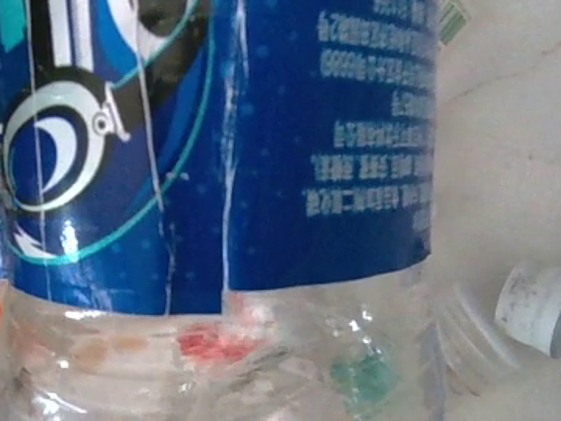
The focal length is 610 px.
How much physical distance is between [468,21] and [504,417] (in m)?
0.163

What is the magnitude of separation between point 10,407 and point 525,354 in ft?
0.772

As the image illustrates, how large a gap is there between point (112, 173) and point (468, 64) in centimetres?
26.4

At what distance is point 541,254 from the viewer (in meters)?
0.259

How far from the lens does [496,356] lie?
0.225 m

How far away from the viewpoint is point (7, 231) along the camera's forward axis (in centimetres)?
5.7

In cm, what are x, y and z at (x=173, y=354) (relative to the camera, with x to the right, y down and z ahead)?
(-1.0, 1.3, 5.4)

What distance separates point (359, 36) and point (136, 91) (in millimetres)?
20

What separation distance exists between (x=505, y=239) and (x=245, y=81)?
0.775 feet

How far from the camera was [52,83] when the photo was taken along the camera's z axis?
0.053m

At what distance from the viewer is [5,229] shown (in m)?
0.058

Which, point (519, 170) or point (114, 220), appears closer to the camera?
point (114, 220)

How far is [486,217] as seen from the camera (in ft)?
0.895

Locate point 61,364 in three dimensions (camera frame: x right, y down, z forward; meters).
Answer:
(-0.021, 0.015, 0.056)

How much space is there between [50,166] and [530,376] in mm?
242

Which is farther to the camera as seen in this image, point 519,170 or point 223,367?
point 519,170

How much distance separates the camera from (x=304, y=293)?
5.7cm

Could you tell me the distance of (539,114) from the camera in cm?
27.0

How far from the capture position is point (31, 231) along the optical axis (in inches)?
2.17

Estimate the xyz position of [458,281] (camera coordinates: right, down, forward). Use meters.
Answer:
(0.076, 0.031, 0.273)

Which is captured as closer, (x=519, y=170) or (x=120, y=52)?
(x=120, y=52)
